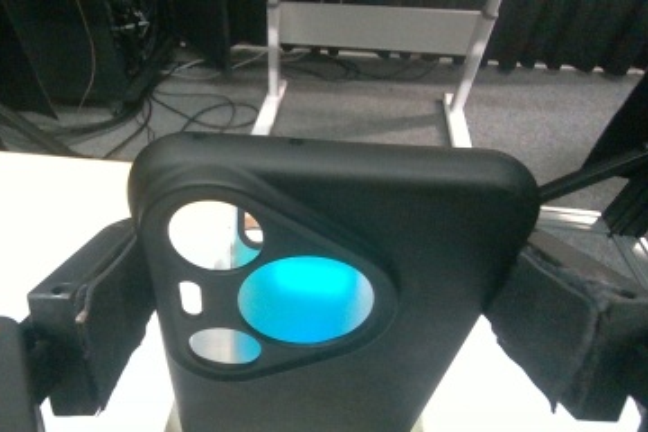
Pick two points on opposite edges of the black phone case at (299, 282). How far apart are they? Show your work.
True span ~ 7.3 cm
Endpoints: (153, 282), (503, 282)
Apparent span = 503 - 153 = 350 px
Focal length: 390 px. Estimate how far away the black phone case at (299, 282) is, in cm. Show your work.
Depth = focal length * true span / apparent span = 390 * 7.3 / 350 = 8.1 cm
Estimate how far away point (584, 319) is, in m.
0.064
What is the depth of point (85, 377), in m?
0.068
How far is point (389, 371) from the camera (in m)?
0.095
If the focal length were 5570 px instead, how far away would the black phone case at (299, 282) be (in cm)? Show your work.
Depth = focal length * true span / apparent span = 5570 * 7.3 / 350 = 116.2 cm
